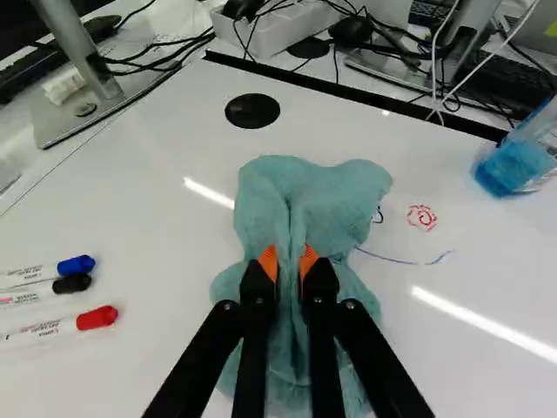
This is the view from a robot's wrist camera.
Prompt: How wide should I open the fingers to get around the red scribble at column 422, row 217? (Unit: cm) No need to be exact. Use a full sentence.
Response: The true width of the red scribble at column 422, row 217 is 4 cm.

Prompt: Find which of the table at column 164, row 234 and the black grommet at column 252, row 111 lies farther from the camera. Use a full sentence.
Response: Seen from the camera, of the table at column 164, row 234 and the black grommet at column 252, row 111 the further one is the black grommet.

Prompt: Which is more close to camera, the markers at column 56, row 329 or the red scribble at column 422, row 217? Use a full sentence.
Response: Of the markers at column 56, row 329 and the red scribble at column 422, row 217, the lower depth value goes to the markers.

